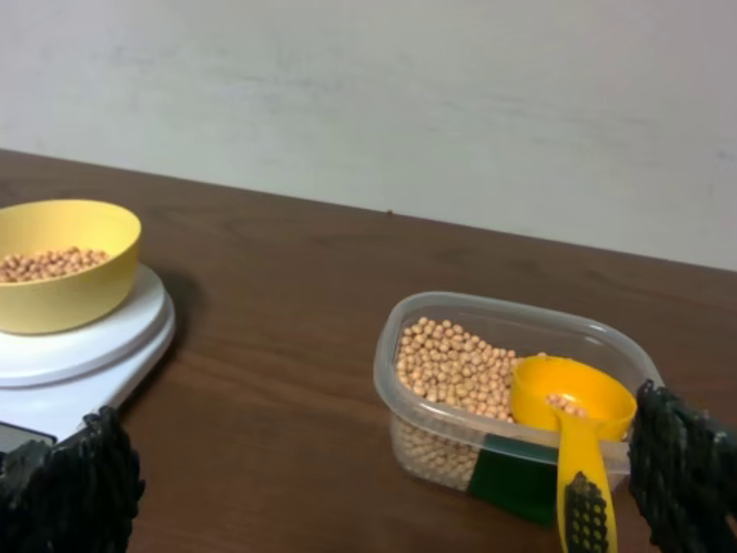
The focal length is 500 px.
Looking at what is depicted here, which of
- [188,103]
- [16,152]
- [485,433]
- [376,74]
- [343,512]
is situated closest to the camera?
[485,433]

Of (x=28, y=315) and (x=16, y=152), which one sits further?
(x=16, y=152)

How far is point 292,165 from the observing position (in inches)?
24.33

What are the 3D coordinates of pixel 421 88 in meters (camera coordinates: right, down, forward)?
(0.059, -0.209, 0.551)

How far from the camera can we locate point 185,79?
0.589 metres

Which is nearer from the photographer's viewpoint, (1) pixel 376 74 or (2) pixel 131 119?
(1) pixel 376 74

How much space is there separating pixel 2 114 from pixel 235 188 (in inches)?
12.89

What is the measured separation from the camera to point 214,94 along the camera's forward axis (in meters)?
0.592

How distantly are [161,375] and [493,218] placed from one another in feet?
1.382

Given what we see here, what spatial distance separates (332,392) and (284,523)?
0.328 ft

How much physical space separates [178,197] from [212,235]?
110 mm

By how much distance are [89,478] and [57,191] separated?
60.8cm

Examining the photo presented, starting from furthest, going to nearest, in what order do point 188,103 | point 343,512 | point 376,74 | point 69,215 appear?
point 188,103 > point 376,74 > point 69,215 > point 343,512

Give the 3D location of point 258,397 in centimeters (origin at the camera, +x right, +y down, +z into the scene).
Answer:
(-7.4, 8.1, 33.5)

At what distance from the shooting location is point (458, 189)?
0.598m

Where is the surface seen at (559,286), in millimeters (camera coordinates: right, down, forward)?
(195, 10, 507)

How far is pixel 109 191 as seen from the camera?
0.594 meters

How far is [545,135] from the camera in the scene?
55.4cm

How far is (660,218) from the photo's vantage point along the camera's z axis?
0.575 metres

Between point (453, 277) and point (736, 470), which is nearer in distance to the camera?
point (736, 470)

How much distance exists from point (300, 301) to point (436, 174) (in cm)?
25.6

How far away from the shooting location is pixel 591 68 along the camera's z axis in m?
0.515

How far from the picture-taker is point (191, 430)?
30.5 centimetres
